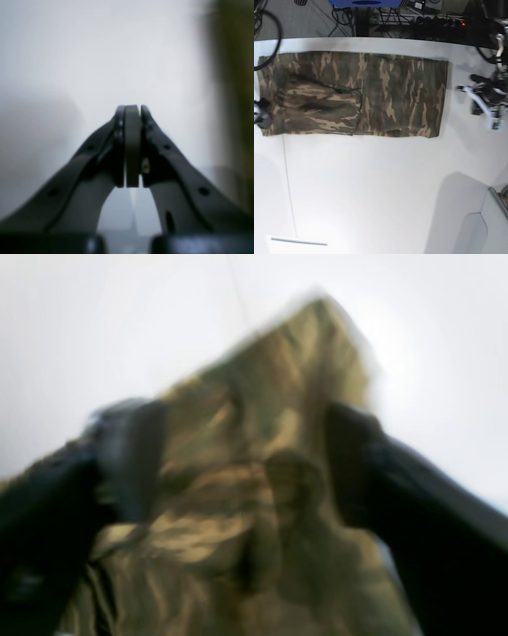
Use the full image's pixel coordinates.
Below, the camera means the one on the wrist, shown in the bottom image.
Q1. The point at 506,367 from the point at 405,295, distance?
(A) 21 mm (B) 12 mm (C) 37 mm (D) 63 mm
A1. (D)

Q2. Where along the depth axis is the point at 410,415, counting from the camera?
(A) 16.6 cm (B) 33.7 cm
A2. (A)

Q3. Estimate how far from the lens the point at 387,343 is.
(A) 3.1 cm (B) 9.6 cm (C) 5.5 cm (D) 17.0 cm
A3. (D)

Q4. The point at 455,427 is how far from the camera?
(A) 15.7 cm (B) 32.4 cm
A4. (A)

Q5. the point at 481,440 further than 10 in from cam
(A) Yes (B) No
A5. (B)

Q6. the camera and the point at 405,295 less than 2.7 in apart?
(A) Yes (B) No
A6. (B)

